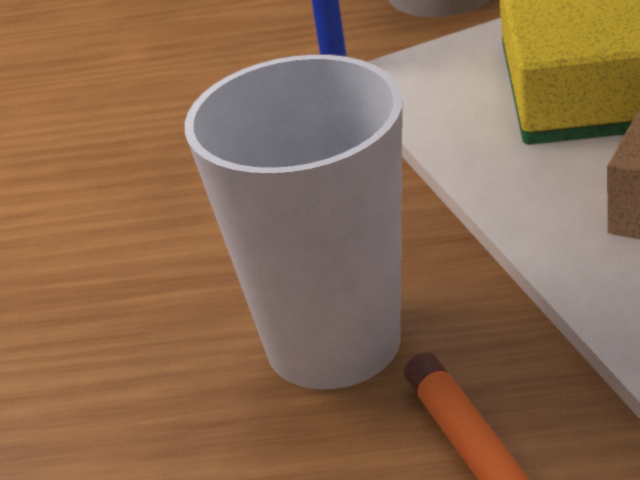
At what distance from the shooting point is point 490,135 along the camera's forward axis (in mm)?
589

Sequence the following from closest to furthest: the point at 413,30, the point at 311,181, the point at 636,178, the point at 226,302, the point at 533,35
the point at 311,181 → the point at 636,178 → the point at 226,302 → the point at 533,35 → the point at 413,30

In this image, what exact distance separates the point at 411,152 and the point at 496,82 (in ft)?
0.222

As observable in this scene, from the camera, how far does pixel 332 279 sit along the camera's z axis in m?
0.446

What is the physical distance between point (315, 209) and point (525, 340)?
4.45 inches

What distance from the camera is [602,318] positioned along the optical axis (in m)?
0.482

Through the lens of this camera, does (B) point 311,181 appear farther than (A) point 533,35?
No

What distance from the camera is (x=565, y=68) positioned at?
21.82 inches

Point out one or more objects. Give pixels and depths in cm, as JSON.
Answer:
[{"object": "cup", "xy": [312, 215], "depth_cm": 42.5}]

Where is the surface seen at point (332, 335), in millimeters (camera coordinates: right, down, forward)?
(4, 34, 464)

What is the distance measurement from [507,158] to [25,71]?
0.943ft

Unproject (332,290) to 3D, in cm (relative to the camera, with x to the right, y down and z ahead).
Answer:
(0.4, 1.7, 44.9)

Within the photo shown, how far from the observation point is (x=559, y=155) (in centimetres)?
56.9

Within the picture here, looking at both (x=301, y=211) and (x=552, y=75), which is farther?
(x=552, y=75)

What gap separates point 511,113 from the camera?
601 millimetres

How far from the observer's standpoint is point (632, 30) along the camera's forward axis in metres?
0.565

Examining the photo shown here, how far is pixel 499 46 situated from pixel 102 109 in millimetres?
204

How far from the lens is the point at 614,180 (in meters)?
0.503
